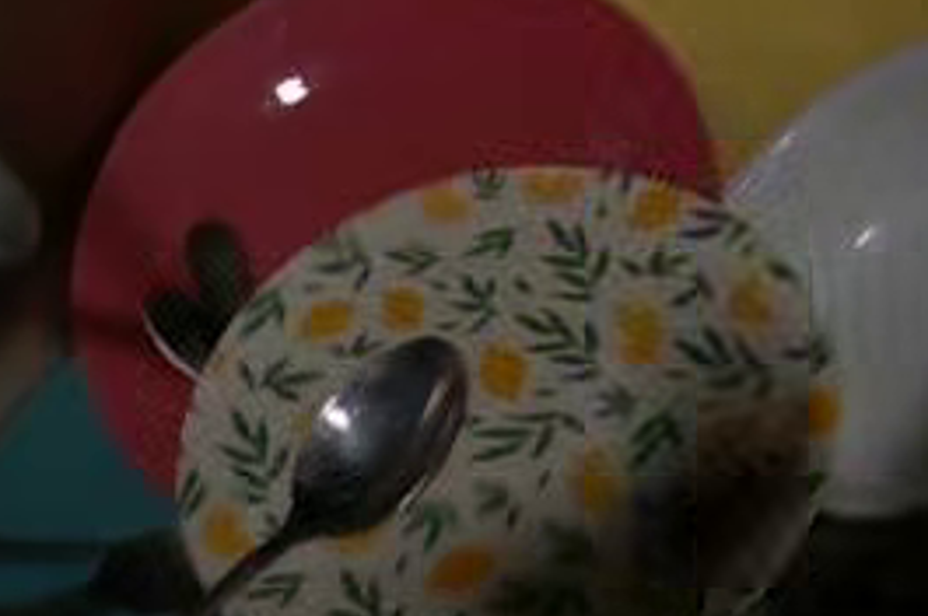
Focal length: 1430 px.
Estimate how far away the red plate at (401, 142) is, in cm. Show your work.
Physical span ≈ 20.8 cm
Opposite edges: (77, 320), (630, 17)
Span in the image = √((630 - 77)² + (320 - 17)²) = 631 px
Depth = focal length · physical span / span in the image = 1430 · 20.8 / 631 = 47.1 cm
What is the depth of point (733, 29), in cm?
51.3
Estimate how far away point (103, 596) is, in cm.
40.2
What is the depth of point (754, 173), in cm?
43.8
